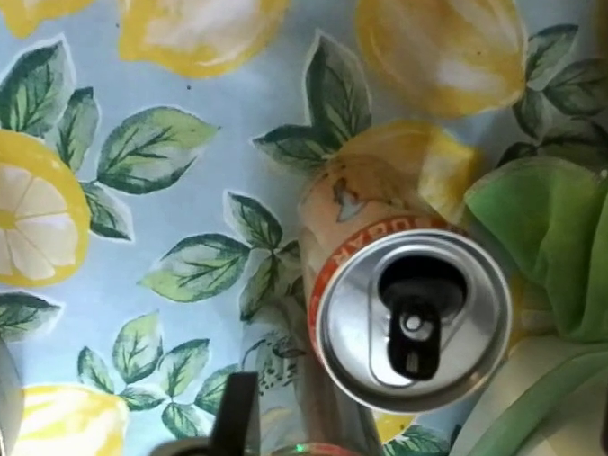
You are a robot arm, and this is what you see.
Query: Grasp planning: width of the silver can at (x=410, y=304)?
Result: 5.3 centimeters
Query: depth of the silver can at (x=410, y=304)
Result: 17.4 centimeters
